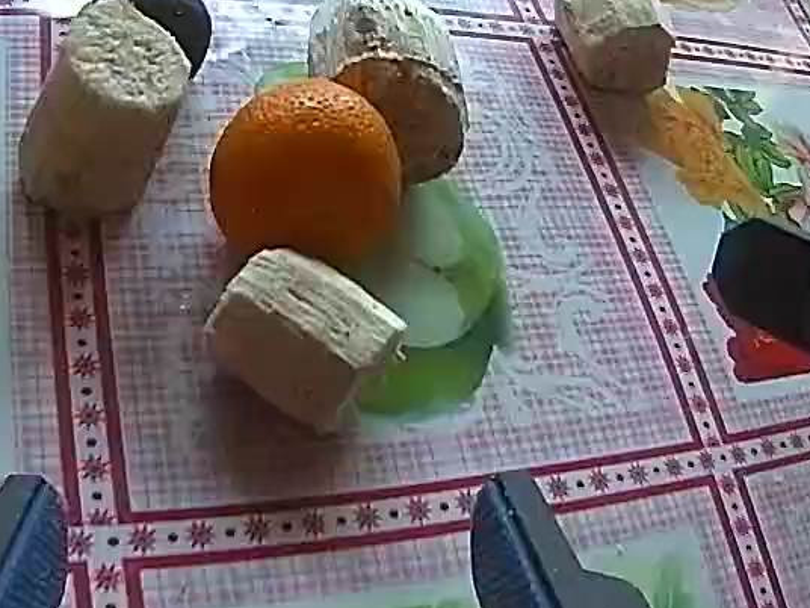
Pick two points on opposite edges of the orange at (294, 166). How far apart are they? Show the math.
Real span ≈ 3.3 cm
Opposite edges: (212, 156), (401, 180)
Apparent span = √((401 − 212)² + (180 − 156)²) = 191 px
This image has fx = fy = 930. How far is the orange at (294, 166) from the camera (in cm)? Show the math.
Distance from the camera = focal length × real span / apparent span = 930 × 3.3 / 191 = 16.1 cm
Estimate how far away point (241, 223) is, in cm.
16.2
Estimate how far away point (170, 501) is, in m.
0.147
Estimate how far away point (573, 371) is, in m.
0.178
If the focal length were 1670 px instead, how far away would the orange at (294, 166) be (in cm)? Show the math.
Distance from the camera = focal length × real span / apparent span = 1670 × 3.3 / 191 = 28.9 cm
